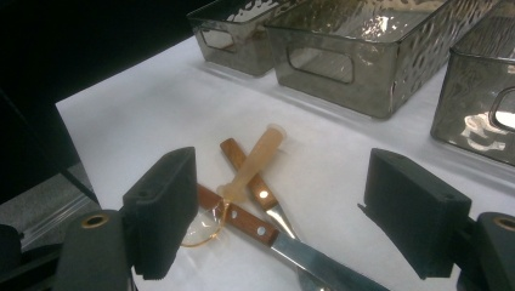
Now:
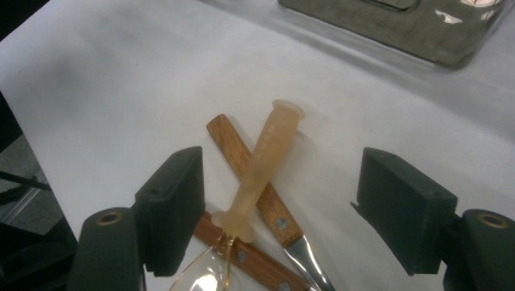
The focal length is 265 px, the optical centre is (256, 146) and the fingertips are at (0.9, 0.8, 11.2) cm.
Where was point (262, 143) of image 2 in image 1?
[257, 146]
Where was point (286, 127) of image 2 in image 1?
[273, 138]
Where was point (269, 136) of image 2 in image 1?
[261, 145]
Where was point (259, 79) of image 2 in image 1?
[259, 122]
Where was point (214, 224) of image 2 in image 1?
[215, 194]
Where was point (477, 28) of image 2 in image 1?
[389, 95]
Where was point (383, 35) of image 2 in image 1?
[339, 100]
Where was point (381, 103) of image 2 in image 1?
[338, 137]
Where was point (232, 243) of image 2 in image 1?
[228, 205]
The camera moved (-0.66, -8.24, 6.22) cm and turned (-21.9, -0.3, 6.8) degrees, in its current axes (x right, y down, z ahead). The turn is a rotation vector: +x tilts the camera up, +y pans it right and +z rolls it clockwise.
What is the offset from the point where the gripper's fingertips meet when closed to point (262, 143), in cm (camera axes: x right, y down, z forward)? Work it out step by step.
In image 1: (257, 146)
Lens distortion: small
With the camera's turn undone = (257, 146) rotated by (21.9, 0.3, -6.8) degrees = (252, 40)
Disparity in y = 40 - 143 = -103 px
Pixels from centre = 40 - 146 = -106 px
Depth = (focal length * move down - pixels from centre * move ahead) / disparity = (265 * (-8.24) - (-106) * 6.22) / (-103) = (-2183.6 - (-659.32)) / (-103) = -1524.28 / (-103) = 14.8 cm
Right of the camera = (x - centre x) * depth / focal length = (262 - 256) * 14.8 / 265 = 0.3 cm
Down from the camera = (y - centre y) * depth / focal length = (143 - 146) * 14.8 / 265 = -0.2 cm
Offset = (right, down, depth) - fingertips = (0.3, -0.2, 14.8) - (0.9, 0.8, 11.2) = (-0.6, -1.0, 3.6) cm
Between the fingers? no
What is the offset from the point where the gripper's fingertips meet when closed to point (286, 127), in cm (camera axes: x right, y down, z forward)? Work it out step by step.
In image 1: (273, 138)
Lens distortion: small
With the camera's turn undone = (273, 138) rotated by (21.9, 0.3, -6.8) degrees = (268, 28)
Disparity in y = 28 - 127 = -99 px
Pixels from centre = 28 - 146 = -118 px
Depth = (focal length * move down - pixels from centre * move ahead) / disparity = (265 * (-8.24) - (-118) * 6.22) / (-99) = (-2183.6 - (-733.96)) / (-99) = -1449.64 / (-99) = 14.6 cm
Right of the camera = (x - centre x) * depth / focal length = (286 - 256) * 14.6 / 265 = 1.7 cm
Down from the camera = (y - centre y) * depth / focal length = (127 - 146) * 14.6 / 265 = -1.0 cm
Offset = (right, down, depth) - fingertips = (1.7, -1.0, 14.6) - (0.9, 0.8, 11.2) = (0.8, -1.8, 3.4) cm
Between the fingers? no
